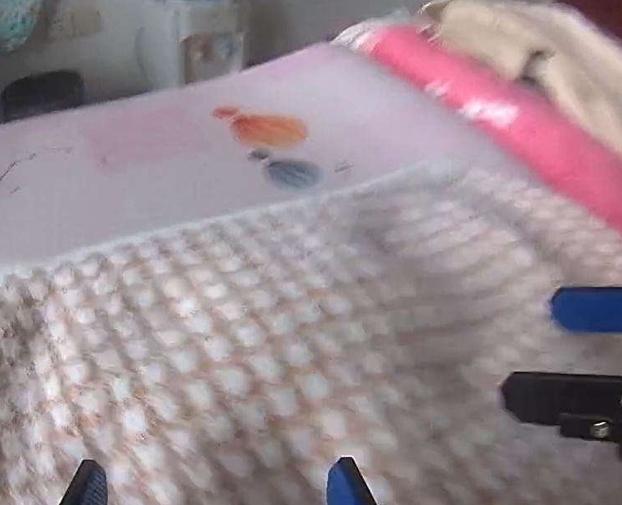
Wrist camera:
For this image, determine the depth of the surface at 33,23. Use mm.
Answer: 1239 mm
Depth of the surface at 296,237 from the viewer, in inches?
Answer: 8.4 in
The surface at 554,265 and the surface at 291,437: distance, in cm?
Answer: 17.3 cm
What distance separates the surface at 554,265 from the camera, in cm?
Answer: 24.4 cm
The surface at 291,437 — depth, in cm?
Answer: 14.5 cm
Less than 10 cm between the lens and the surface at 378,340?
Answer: no
